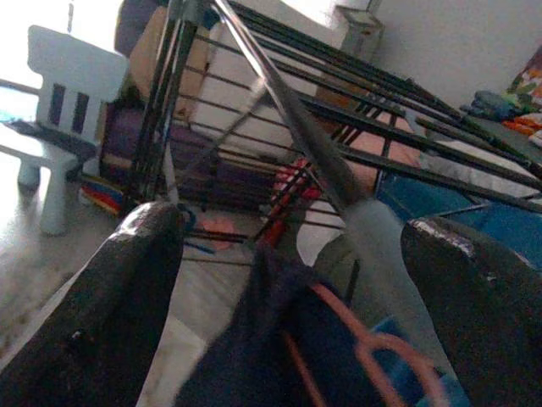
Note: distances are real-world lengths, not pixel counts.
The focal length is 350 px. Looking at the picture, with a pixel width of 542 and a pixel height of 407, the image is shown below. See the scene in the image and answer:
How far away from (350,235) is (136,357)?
110mm

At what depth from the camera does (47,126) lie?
1.17 m

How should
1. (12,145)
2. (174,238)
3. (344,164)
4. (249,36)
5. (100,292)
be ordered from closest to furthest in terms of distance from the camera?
(100,292), (174,238), (344,164), (249,36), (12,145)

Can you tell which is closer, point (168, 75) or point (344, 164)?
point (344, 164)

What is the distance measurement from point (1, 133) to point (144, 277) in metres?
1.27

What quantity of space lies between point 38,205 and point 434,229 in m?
1.43

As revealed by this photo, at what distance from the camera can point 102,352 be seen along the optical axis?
5.9 cm

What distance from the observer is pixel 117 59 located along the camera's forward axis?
1.07 metres

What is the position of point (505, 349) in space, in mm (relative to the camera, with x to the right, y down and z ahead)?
(42, 26, 62)

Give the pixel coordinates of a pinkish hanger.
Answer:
(365, 346)

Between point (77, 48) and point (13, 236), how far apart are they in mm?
617

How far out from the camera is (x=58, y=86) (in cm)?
111.2

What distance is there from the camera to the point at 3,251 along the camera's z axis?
3.322 feet

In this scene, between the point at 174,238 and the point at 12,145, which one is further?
the point at 12,145

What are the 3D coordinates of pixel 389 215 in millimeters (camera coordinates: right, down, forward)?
(52, 5, 152)

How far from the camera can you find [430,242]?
0.291ft

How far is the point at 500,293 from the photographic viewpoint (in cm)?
6.4

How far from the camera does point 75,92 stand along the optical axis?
3.672 ft
